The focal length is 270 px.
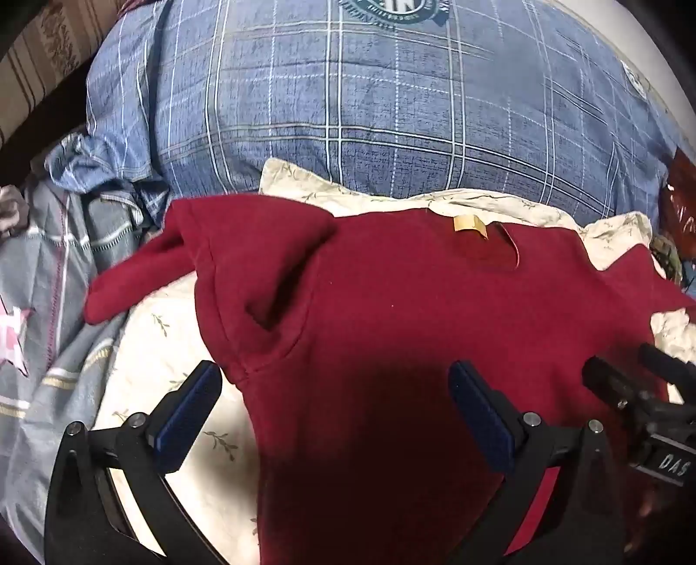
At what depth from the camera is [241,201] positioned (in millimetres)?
206

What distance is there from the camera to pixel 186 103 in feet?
0.857

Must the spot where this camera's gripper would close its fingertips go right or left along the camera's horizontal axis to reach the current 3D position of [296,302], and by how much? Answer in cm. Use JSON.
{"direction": "left", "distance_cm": 2.4}

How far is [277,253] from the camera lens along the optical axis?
157mm

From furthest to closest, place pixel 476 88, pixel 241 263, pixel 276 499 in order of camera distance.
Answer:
pixel 476 88 → pixel 241 263 → pixel 276 499

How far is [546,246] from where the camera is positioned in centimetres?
23.2

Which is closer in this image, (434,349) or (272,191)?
(434,349)

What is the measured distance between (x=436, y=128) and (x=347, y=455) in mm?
337

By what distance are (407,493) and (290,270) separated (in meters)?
0.146

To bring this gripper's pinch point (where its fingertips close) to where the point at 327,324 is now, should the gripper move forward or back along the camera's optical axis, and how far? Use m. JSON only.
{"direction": "forward", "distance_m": 0.026}

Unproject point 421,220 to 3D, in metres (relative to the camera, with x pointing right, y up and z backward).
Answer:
(0.088, 0.066, -0.259)

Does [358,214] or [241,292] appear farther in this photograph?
[358,214]

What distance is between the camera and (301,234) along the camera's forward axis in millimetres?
186

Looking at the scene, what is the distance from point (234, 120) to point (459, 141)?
0.280 m

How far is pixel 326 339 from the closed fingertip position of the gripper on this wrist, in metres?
0.019

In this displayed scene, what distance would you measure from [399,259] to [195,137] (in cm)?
30.0

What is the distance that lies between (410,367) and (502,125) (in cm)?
33.5

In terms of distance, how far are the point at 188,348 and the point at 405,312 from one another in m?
0.147

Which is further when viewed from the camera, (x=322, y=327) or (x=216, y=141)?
(x=216, y=141)

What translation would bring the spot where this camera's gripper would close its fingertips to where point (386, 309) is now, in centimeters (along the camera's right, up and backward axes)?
(3.2, 1.9, -3.6)

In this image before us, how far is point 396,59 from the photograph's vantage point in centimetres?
23.8

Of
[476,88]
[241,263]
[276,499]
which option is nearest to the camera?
[276,499]

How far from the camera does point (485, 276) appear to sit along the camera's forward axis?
0.657ft

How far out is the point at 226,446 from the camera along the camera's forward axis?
4.64 inches

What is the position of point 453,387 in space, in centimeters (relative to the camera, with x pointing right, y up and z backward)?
(5.0, -4.4, -10.0)

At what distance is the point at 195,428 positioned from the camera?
0.078 meters

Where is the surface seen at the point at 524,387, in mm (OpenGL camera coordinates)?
(116, -63, -125)
